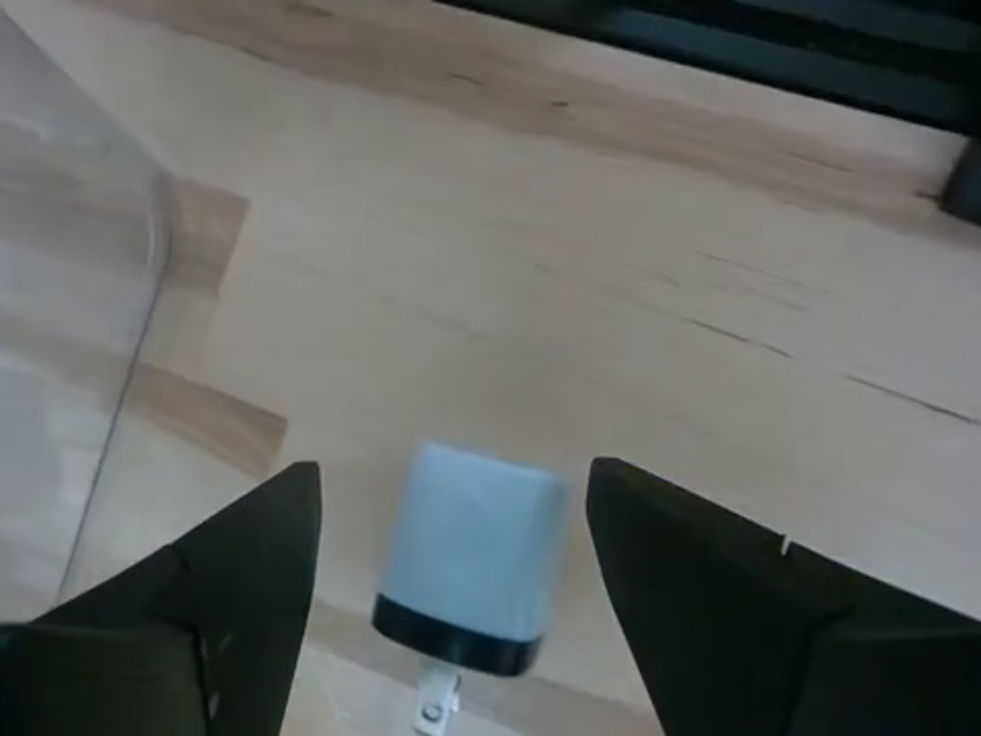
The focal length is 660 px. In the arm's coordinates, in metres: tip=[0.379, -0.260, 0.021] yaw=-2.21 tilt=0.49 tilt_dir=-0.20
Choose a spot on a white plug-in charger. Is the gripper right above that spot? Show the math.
White plug-in charger: at (471, 557)
Where the gripper would land: (467, 487)
Error right in the image ≈ 0.000 m
Error up in the image ≈ -0.012 m
Image right, in the arm's axes = (cos(yaw), sin(yaw)) = (cos(-2.21), sin(-2.21)) = (-0.597, -0.803)
Image up, in the arm's axes = (-sin(yaw), cos(yaw)) = (0.803, -0.597)
Move = error right × image right + error up × image up = 0.000 × (-0.597, -0.803) + (-0.012) × (0.803, -0.597) = (-0.010, 0.007) m
Target = tip + move = (0.379, -0.260) + (-0.010, 0.007) = (0.369, -0.253) m
Distance to move = √((-0.010)² + 0.007²) = 0.012 m
Lined up (within 0.02 m)? 0.012 < 0.02, so yes
